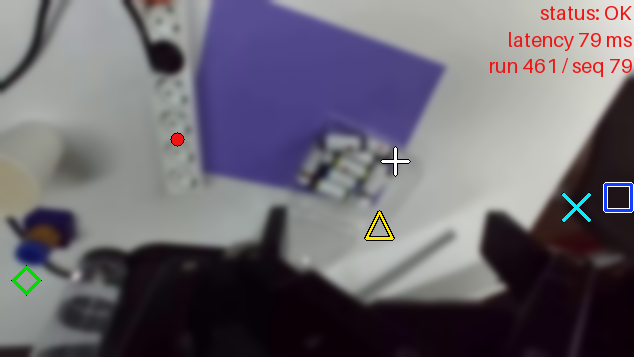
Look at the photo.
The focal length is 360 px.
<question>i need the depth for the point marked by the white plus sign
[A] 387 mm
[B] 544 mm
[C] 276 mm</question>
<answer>[B] 544 mm</answer>
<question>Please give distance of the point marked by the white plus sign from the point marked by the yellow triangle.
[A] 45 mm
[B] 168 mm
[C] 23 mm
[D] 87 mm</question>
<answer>[B] 168 mm</answer>
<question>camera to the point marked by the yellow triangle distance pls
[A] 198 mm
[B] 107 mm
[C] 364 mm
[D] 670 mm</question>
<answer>[D] 670 mm</answer>
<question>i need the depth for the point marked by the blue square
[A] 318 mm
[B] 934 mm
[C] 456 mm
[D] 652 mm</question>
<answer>[B] 934 mm</answer>
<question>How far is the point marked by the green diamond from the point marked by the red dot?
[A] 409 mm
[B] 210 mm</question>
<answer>[A] 409 mm</answer>
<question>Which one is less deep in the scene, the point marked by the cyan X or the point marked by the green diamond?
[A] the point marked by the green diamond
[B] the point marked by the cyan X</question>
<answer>[A] the point marked by the green diamond</answer>
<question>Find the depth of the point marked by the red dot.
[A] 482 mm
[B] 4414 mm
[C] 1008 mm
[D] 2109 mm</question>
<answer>[A] 482 mm</answer>
